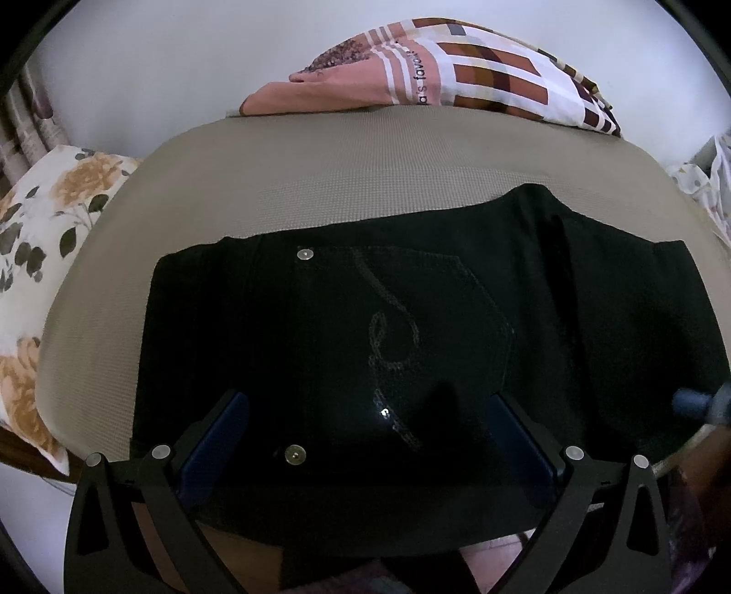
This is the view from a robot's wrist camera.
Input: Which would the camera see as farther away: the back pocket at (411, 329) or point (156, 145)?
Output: That would be point (156, 145).
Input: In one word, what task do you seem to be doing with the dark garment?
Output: Folding
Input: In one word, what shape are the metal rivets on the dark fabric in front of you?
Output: Round
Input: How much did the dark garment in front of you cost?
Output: I can't tell its price from a photo.
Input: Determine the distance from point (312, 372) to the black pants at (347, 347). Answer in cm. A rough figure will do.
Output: It's about 2 centimetres.
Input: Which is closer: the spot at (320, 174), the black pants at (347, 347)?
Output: That's the black pants.
